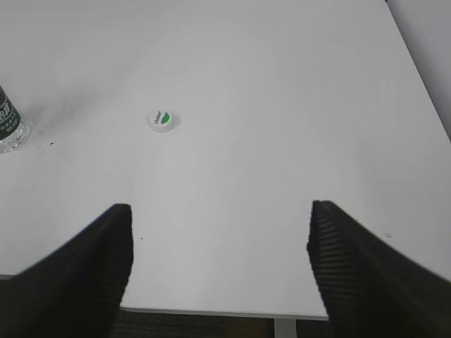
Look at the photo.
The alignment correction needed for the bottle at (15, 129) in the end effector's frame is 0.240m left and 0.068m down.
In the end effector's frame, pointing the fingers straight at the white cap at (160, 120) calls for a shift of 0.075m left and 0.067m down.
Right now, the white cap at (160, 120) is 0.338m from the gripper tips.
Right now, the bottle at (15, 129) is 0.385m from the gripper tips.
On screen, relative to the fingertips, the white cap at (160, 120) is higher.
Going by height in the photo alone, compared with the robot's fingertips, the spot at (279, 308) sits lower.
